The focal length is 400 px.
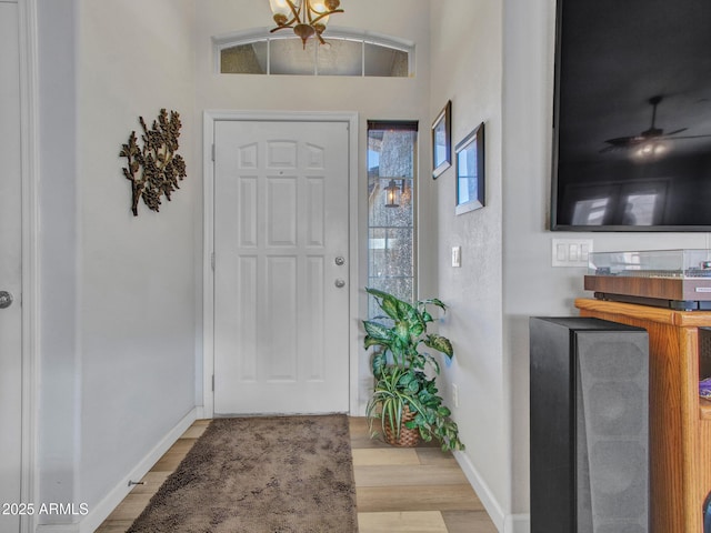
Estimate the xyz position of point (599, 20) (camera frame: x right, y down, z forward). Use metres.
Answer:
(0.86, -0.87, 1.39)

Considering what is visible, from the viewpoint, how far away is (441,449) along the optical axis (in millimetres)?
2131

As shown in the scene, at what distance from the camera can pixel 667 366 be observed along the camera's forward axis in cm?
105

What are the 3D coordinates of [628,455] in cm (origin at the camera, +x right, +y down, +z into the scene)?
(71, 49, 103)

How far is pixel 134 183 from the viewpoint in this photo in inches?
72.3

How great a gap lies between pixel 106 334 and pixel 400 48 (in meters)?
2.48

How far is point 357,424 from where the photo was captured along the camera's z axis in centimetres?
249

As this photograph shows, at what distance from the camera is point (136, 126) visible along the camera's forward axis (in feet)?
6.17

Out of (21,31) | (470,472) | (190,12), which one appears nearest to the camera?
(21,31)

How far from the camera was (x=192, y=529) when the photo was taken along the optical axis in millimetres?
1512

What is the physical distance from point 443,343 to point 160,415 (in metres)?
1.55

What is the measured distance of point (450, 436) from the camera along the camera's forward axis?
2.04 meters

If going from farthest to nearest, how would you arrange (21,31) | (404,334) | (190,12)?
(190,12)
(404,334)
(21,31)

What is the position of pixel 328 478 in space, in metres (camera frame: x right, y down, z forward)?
(-0.13, 1.00, 1.86)

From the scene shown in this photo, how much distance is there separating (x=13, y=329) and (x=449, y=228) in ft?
6.46

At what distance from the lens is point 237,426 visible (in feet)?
8.03

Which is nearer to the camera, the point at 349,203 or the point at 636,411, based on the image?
the point at 636,411

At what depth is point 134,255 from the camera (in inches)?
73.0

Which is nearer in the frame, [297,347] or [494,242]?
[494,242]

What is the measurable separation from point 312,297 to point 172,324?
0.85m

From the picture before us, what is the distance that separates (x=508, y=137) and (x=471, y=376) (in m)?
1.06

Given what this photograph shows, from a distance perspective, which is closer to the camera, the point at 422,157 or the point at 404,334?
the point at 404,334

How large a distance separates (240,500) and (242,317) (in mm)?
1170
